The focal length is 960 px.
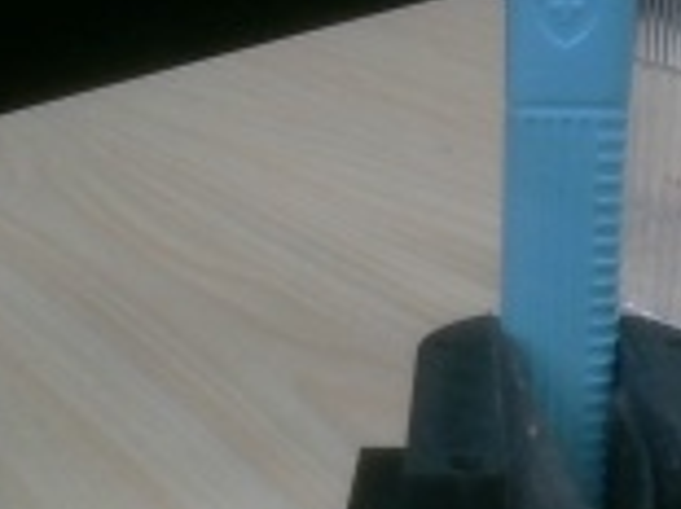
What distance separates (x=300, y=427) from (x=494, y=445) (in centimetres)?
20.5

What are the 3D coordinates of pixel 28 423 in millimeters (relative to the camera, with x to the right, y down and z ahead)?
(-88, 49, 284)

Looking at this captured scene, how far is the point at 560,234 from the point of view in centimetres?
7.7

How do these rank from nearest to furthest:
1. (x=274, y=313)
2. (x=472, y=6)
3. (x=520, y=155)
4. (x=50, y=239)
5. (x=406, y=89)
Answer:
(x=520, y=155) < (x=274, y=313) < (x=50, y=239) < (x=406, y=89) < (x=472, y=6)

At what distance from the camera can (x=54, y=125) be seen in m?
0.485

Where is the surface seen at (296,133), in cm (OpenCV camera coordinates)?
(-1.8, -5.5, 45.4)

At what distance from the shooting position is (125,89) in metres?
0.519

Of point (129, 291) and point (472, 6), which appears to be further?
point (472, 6)

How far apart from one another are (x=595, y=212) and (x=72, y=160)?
15.57 inches

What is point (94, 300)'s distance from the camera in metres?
0.340

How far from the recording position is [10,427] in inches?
11.17

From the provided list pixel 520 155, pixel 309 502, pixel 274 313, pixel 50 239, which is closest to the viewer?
pixel 520 155

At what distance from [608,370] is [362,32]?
20.27 inches

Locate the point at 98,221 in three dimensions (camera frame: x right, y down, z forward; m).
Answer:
(-0.093, -0.012, 0.392)

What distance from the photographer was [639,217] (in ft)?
0.933

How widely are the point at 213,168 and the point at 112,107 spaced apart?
0.098 meters

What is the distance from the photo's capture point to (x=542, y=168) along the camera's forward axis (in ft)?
0.250

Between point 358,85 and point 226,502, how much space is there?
0.974 ft

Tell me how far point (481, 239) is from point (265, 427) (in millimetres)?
123

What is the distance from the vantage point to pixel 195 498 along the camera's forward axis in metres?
0.250

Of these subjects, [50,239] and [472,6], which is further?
[472,6]

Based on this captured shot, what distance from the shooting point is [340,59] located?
1.766 feet
